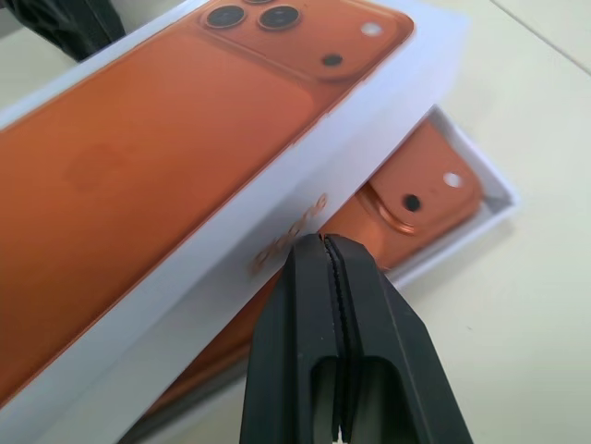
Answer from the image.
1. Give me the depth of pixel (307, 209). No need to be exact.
about 0.09 meters
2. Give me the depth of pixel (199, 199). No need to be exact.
about 0.08 meters
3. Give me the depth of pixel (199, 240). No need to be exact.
about 0.08 meters
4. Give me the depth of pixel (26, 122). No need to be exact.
about 0.10 meters
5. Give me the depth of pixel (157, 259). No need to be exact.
about 0.08 meters
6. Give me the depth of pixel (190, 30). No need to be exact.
about 0.12 meters
